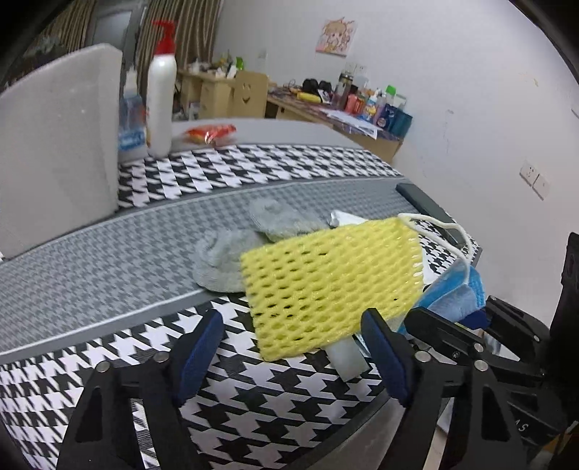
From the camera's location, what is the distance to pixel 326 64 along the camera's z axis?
111.4 centimetres

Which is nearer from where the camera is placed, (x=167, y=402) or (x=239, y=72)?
(x=167, y=402)

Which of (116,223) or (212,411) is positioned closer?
(212,411)

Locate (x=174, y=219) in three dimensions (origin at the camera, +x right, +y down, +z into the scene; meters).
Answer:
(-0.107, -0.030, 0.184)

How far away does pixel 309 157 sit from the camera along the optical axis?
355mm

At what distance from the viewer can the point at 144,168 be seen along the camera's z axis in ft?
0.745

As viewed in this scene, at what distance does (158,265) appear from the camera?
148 mm

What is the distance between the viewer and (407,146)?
3.178 feet

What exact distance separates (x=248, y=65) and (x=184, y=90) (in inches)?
32.22

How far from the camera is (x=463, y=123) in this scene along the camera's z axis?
2.238 feet

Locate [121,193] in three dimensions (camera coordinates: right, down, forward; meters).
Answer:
(-0.188, -0.064, 0.187)

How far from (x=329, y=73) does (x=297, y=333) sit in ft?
5.331

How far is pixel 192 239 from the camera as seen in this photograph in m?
0.173

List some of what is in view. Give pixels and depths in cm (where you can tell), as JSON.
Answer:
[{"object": "yellow foam net", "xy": [326, 282]}, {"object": "houndstooth table cloth", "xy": [253, 166], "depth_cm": 28.5}]

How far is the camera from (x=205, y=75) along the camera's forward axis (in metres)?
1.466

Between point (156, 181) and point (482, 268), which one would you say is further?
point (482, 268)

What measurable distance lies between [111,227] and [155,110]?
0.531 ft

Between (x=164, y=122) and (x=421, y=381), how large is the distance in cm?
33.9
